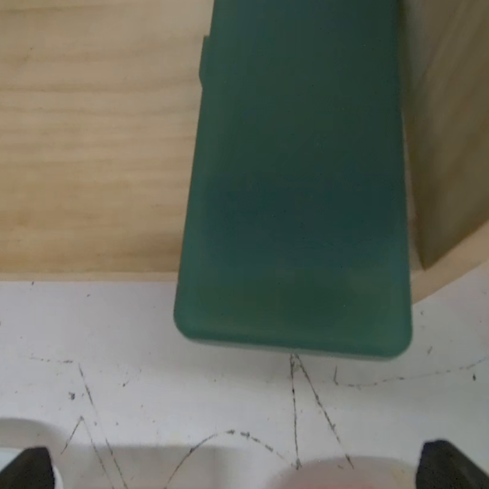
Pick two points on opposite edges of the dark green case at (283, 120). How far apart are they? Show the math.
Real size ≈ 6.8 cm
Endpoints: (199, 120), (401, 120)
Apparent size = 401 − 199 = 202 px
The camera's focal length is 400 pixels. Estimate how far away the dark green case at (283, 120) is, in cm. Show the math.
Depth = focal length × real size ÷ apparent size = 400 × 6.8 ÷ 202 = 13.5 cm
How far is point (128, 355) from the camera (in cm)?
20.6
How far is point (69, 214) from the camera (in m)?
0.159
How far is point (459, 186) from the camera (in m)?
0.116
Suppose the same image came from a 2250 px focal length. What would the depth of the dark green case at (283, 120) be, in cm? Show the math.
Depth = focal length × real size ÷ apparent size = 2250 × 6.8 ÷ 202 = 75.7 cm
